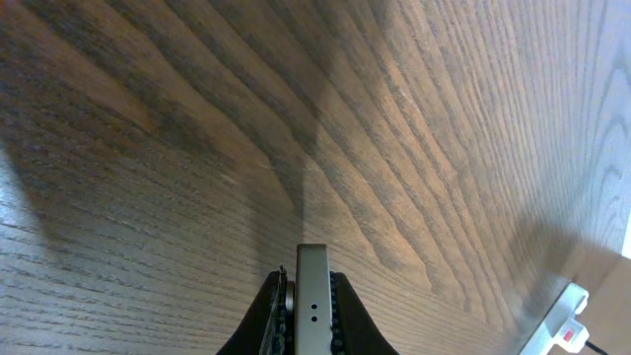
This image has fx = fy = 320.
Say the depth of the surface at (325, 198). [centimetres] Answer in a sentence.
The surface at (325, 198) has a depth from the camera of 14.1 centimetres.

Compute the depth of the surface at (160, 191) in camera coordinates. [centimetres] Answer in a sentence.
Seen from the camera, the surface at (160, 191) lies at a depth of 9.9 centimetres.

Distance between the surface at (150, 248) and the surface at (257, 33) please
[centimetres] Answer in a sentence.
The real-world distance between the surface at (150, 248) and the surface at (257, 33) is approximately 7.7 centimetres.

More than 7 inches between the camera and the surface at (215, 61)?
no

